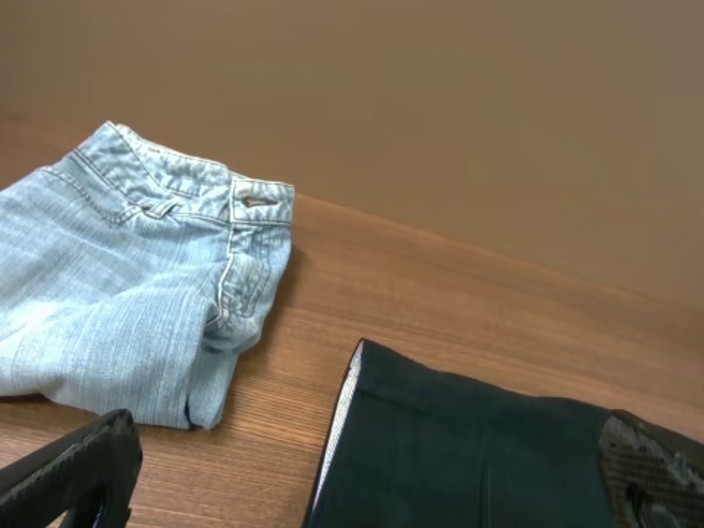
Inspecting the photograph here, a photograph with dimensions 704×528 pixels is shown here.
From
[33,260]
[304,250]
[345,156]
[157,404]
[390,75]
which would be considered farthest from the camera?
[345,156]

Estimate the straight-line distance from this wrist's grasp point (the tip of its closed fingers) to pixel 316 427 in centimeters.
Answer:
22.6

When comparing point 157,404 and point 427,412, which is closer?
point 157,404

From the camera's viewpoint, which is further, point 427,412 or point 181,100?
point 181,100

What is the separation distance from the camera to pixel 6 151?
0.504 meters

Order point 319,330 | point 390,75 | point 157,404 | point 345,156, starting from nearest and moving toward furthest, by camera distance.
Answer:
point 157,404
point 319,330
point 390,75
point 345,156

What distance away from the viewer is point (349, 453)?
11.45 inches

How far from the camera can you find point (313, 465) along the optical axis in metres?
0.283

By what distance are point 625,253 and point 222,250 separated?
1.737 ft

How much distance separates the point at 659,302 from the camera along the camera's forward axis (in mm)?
645

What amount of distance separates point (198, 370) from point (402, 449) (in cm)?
13.7

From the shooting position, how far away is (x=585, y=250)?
24.66 inches

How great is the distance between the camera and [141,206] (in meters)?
0.397

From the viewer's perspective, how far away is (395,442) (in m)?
0.309

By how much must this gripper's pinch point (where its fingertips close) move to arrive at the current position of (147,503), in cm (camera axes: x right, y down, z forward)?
(-10.5, 8.5, 14.4)

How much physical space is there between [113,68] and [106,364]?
0.441 meters

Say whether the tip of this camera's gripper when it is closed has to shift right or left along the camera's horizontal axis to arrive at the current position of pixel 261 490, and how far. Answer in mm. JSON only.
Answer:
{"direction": "left", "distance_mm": 52}

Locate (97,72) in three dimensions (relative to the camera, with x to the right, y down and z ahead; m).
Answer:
(-0.295, -0.223, 0.563)

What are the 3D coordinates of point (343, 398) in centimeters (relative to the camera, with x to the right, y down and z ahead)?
(-0.5, 9.1, 32.5)

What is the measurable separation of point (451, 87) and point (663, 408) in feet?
1.300

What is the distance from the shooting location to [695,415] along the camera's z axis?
43.7 centimetres

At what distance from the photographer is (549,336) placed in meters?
0.484

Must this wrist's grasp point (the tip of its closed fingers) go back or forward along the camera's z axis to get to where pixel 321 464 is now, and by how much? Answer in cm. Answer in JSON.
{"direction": "forward", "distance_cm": 18.6}

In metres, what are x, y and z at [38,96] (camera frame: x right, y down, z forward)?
(-0.375, -0.201, 0.583)

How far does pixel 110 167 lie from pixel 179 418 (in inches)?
9.44

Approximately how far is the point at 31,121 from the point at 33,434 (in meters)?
0.470
